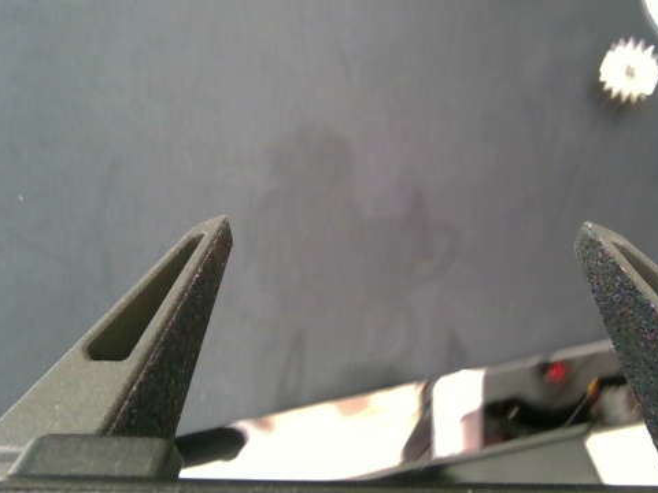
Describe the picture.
A gripper's two dark, speckled fingers reach over a dark grey surface with a small white gear at the upper right and a blurry open container or device with wires at the bottom.

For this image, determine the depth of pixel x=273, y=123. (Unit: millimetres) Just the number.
349

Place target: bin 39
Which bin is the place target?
Bin 39

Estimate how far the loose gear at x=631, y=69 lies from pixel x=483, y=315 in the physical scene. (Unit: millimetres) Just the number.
219

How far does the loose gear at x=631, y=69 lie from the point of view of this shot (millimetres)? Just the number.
316

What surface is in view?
A smooth, dark grey surface

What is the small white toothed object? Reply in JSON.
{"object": "gear"}

